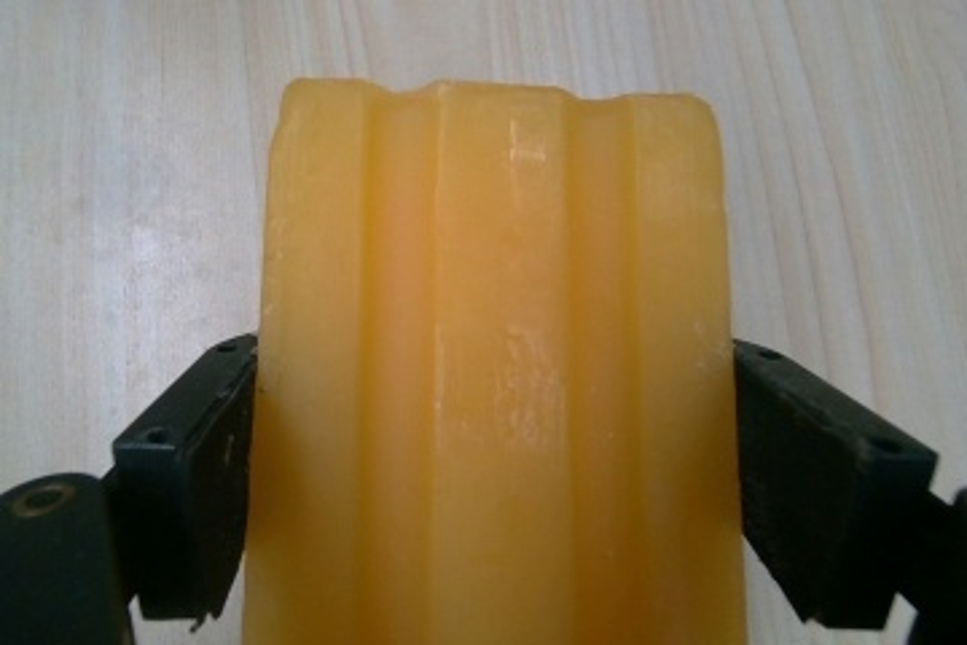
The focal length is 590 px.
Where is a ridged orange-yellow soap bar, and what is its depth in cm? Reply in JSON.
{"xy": [495, 474], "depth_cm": 7.9}
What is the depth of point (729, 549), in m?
0.080
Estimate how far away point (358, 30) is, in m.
0.186
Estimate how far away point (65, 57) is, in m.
0.179
